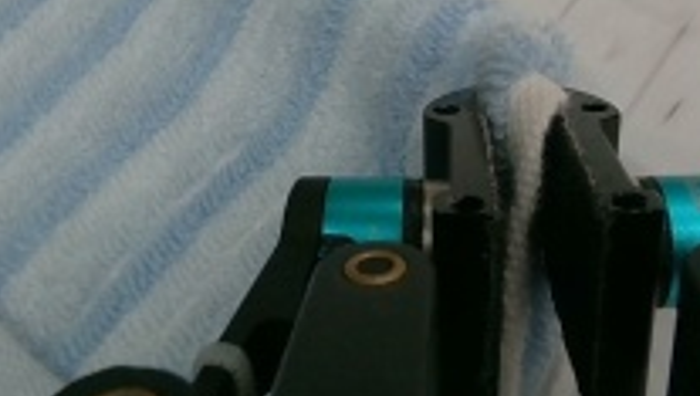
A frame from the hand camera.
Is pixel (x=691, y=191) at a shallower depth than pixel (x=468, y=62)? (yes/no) Yes
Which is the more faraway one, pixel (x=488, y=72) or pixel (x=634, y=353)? It would be pixel (x=488, y=72).
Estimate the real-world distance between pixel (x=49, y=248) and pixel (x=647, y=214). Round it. They're about 0.09 meters apart.
